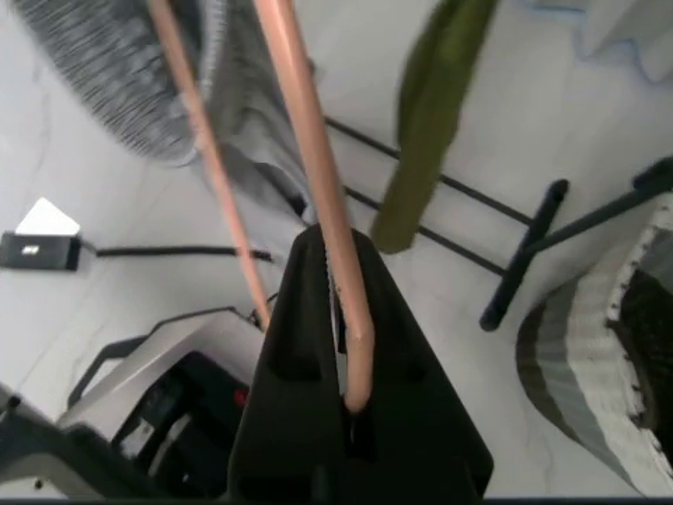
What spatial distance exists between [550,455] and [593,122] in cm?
80.8

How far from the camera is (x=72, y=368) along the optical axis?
1076mm

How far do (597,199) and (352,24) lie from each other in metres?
0.79

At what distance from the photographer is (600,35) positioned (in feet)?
3.81

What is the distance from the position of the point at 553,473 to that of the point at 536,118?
0.85 metres

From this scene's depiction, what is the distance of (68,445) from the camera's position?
0.40 metres

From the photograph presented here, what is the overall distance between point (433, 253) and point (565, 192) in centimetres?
32.9

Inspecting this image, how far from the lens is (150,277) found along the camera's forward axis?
1.13 metres

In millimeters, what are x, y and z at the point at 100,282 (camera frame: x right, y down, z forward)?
(-613, 78, 1124)

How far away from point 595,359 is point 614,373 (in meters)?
0.04

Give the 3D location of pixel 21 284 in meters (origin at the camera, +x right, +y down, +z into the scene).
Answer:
(-0.826, 0.083, 1.112)

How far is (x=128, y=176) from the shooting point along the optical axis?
1.20 m

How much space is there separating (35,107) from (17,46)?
23.8cm

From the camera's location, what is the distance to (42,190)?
117.7 centimetres

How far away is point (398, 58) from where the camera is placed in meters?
1.26

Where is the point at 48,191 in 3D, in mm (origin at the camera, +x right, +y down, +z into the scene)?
(-793, -169, 1176)

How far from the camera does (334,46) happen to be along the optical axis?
50.24 inches

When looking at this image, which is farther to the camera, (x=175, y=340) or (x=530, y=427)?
(x=530, y=427)

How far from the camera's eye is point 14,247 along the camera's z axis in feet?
3.64

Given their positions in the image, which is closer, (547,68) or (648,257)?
(648,257)
